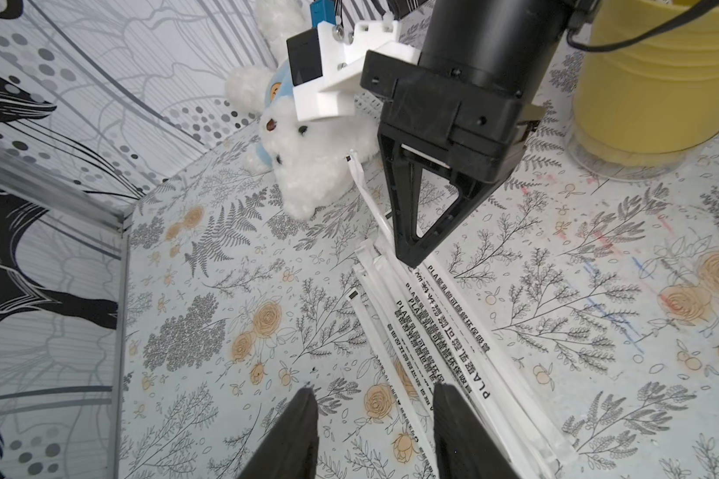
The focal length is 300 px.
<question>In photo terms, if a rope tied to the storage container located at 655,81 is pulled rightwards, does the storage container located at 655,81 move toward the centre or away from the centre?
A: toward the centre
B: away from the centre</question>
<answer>B</answer>
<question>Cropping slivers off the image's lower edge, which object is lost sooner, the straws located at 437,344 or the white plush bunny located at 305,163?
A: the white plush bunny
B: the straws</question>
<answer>B</answer>
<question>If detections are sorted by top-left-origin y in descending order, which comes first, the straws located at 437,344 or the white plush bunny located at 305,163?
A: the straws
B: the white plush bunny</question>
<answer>A</answer>
